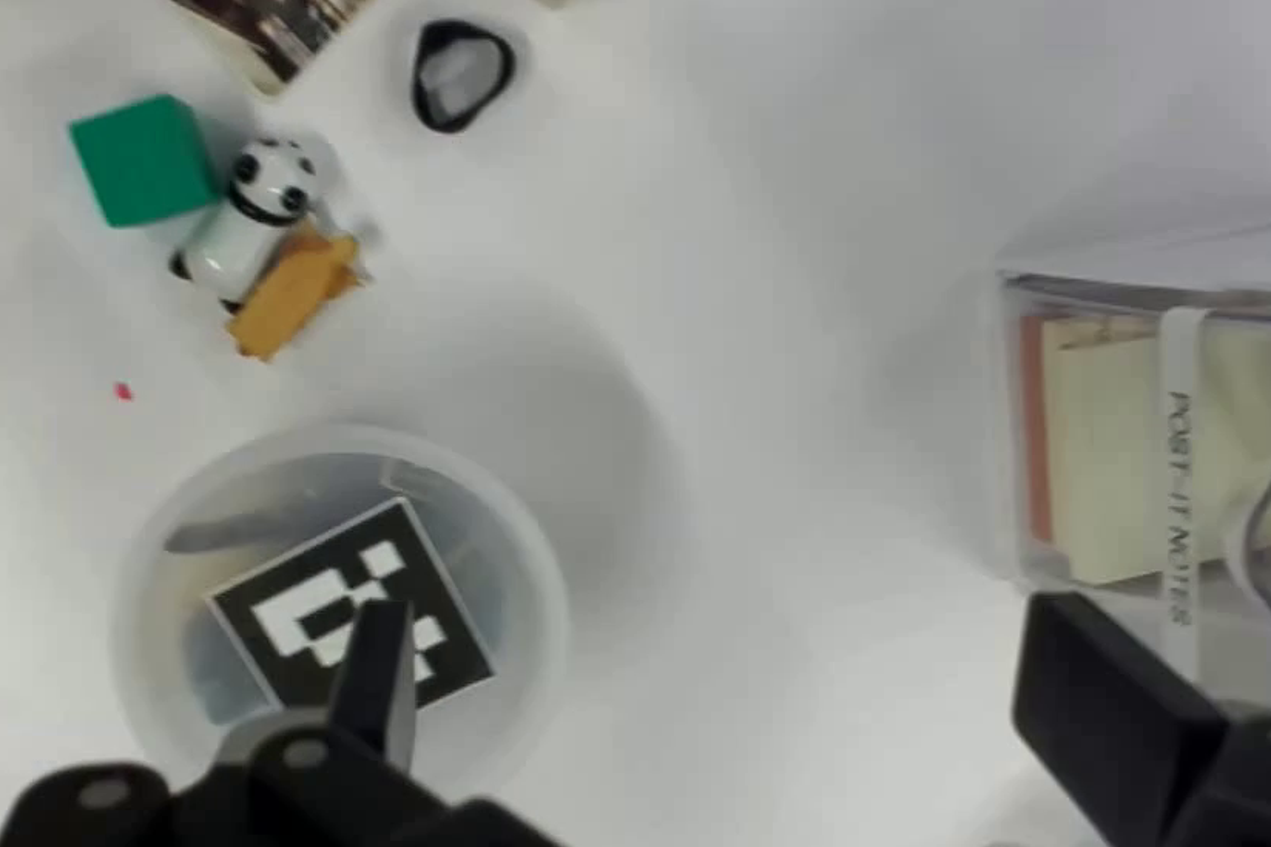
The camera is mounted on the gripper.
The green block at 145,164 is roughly 3.4 cm across.
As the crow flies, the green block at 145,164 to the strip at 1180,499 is 28.6 cm.
